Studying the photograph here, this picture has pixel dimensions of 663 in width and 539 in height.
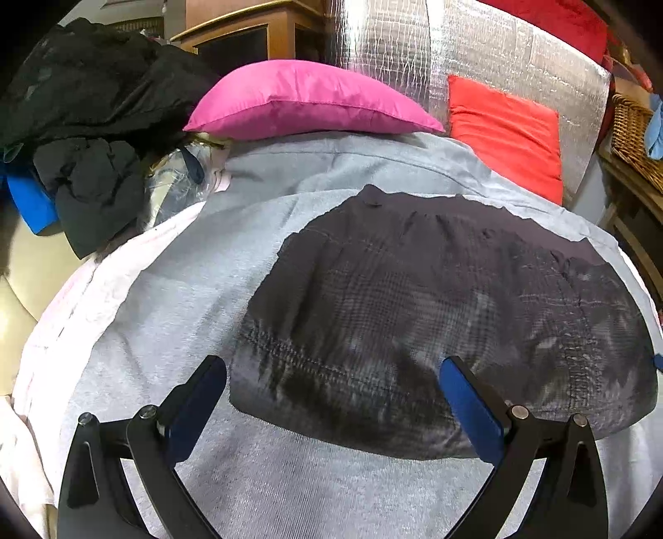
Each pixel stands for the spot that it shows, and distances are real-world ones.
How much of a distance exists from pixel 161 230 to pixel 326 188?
0.840 feet

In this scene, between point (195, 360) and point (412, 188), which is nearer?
point (195, 360)

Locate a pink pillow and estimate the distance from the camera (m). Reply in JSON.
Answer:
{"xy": [307, 100], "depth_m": 0.272}

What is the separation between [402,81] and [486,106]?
10.50 inches

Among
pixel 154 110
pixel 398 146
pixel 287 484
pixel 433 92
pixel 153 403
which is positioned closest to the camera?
pixel 287 484

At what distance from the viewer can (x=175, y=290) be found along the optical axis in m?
0.227

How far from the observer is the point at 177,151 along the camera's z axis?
1.141 feet

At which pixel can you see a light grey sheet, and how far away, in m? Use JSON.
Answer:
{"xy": [174, 299], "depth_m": 0.218}

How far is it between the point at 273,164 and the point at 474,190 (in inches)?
13.77

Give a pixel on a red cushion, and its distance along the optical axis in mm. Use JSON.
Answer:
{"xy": [504, 132], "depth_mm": 460}

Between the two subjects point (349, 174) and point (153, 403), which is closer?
point (153, 403)

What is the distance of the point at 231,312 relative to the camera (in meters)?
0.199

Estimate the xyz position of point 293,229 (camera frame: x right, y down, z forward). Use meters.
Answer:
(-0.041, -0.064, 0.283)

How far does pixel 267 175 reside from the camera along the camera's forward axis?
0.375 metres

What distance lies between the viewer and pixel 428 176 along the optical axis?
0.350 metres

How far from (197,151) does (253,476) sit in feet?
1.549

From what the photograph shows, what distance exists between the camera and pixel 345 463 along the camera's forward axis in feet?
0.404

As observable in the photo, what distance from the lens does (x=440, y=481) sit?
0.108 metres

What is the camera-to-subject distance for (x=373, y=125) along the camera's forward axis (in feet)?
1.072

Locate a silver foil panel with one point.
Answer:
(414, 53)

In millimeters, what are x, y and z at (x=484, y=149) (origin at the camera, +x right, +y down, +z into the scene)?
(384, -337, 479)

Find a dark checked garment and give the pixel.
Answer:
(435, 315)

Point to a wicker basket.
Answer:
[635,132]
